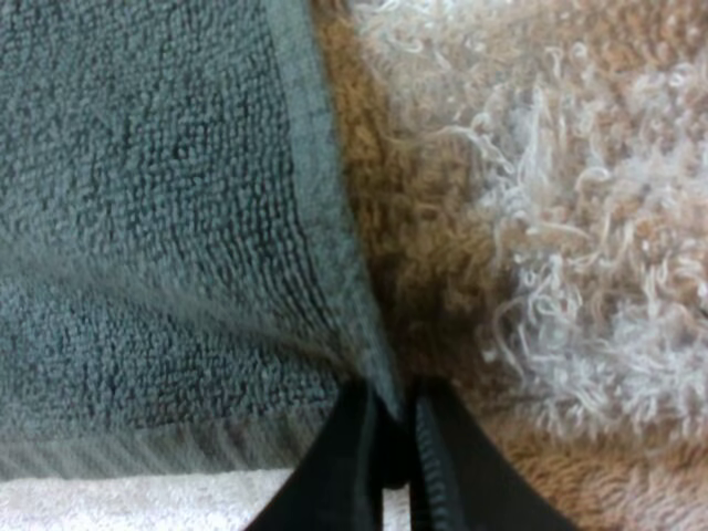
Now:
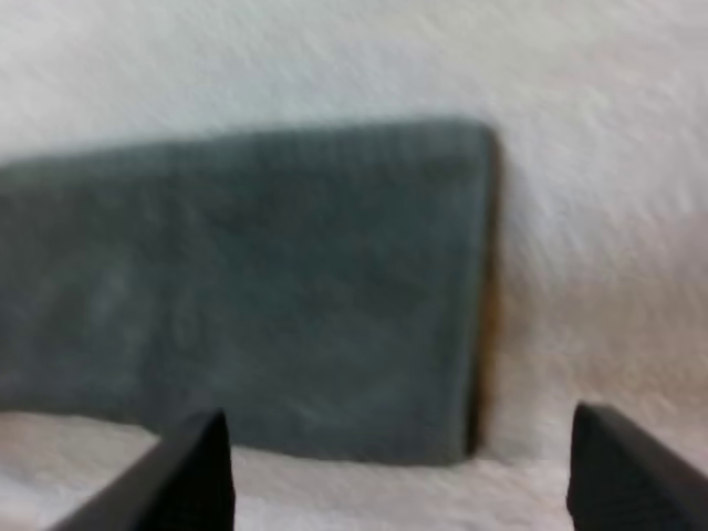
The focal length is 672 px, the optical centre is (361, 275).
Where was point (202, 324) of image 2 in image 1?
out of view
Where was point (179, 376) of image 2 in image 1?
out of view
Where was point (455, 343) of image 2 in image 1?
out of view
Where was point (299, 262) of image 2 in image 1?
out of view
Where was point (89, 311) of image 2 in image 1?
out of view
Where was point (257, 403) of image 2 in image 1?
out of view
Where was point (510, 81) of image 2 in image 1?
out of view
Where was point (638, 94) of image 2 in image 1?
out of view
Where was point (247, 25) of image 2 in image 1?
out of view
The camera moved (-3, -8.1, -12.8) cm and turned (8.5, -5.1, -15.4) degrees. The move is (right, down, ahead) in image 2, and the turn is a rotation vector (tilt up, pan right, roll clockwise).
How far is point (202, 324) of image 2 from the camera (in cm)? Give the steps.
Same point in image 1: out of view, so can't triangulate
Depth ≈ 32.4 cm
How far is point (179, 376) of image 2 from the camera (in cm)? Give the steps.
Same point in image 1: out of view, so can't triangulate
Depth ≈ 32.7 cm
